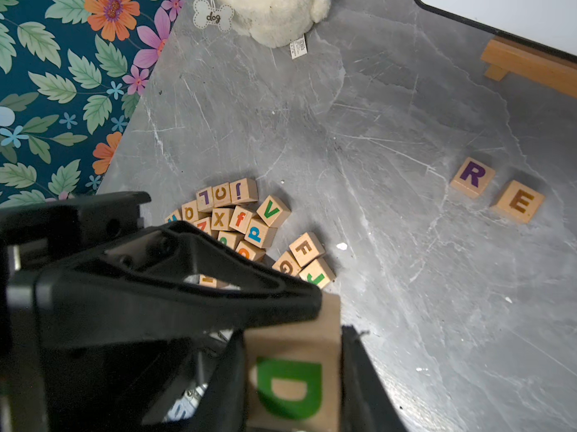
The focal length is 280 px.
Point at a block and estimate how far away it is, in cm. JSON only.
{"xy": [520, 200], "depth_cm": 27.1}
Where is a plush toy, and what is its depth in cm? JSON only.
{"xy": [282, 17], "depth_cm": 37.4}
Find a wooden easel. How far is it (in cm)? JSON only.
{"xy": [506, 50], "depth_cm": 27.0}
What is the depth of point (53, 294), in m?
0.076
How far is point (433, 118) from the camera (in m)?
0.340
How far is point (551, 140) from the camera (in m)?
0.292
